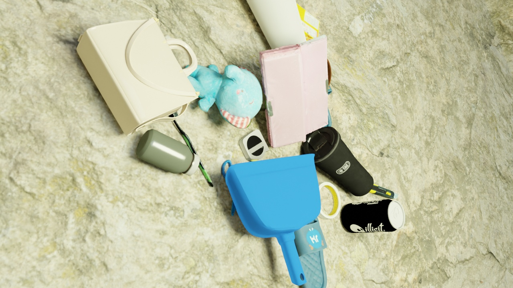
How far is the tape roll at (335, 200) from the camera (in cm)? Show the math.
Opposite edges: (329, 182), (330, 219)
Real size across the line of sight ~ 9.5 cm
Apparent size = sqrt((330 - 329)**2 + (219 - 182)**2) = 37 px
Focal length ~ 370 px
Distance = focal length * real size / apparent size = 370 * 9.5 / 37 = 95.0 cm
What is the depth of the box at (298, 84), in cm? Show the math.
Opposite edges: (294, 44), (303, 141)
Real size across the line of sight ~ 22.0 cm
Apparent size = sqrt((303 - 294)**2 + (141 - 44)**2) = 97 px
Distance = focal length * real size / apparent size = 370 * 22.0 / 97 = 83.9 cm
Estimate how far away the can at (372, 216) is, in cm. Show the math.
Opposite edges: (340, 217), (405, 214)
Real size across the line of sight ~ 16.8 cm
Apparent size = sqrt((405 - 340)**2 + (217 - 214)**2) = 65 px
Distance = focal length * real size / apparent size = 370 * 16.8 / 65 = 95.6 cm
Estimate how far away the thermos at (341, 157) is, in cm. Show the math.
Opposite edges: (309, 133), (372, 188)
Real size across the line of sight ~ 21.9 cm
Apparent size = sqrt((372 - 309)**2 + (188 - 133)**2) = 84 px
Distance = focal length * real size / apparent size = 370 * 21.9 / 84 = 96.5 cm
